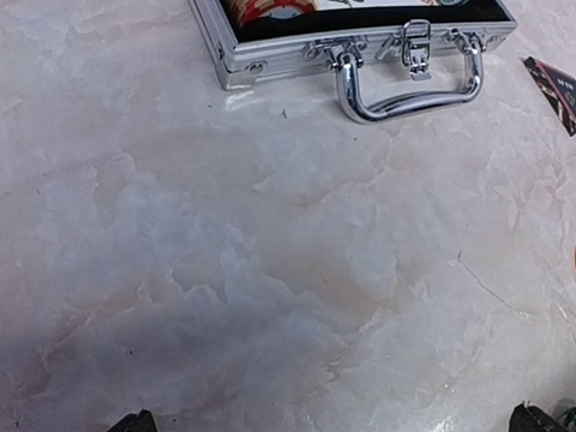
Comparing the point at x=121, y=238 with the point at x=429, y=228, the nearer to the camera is the point at x=121, y=238.
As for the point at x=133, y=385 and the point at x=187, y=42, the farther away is the point at x=187, y=42.
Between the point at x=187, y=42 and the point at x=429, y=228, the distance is 0.16 metres.
